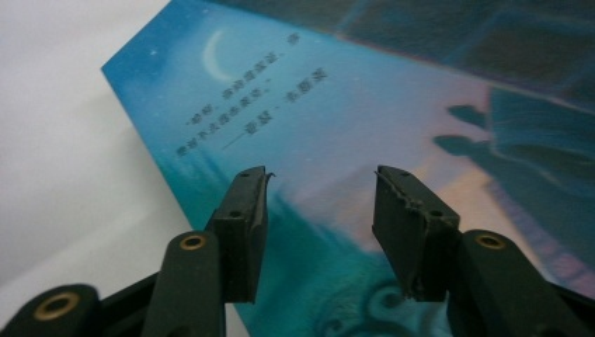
point (125, 152) camera distance: 15.9 cm
point (239, 256) depth estimate: 7.0 cm
distance camera to point (56, 142): 15.6 cm
point (83, 40) distance from lens: 19.8 cm
point (66, 221) depth from viewpoint: 13.6 cm
distance camera to point (129, 263): 13.1 cm
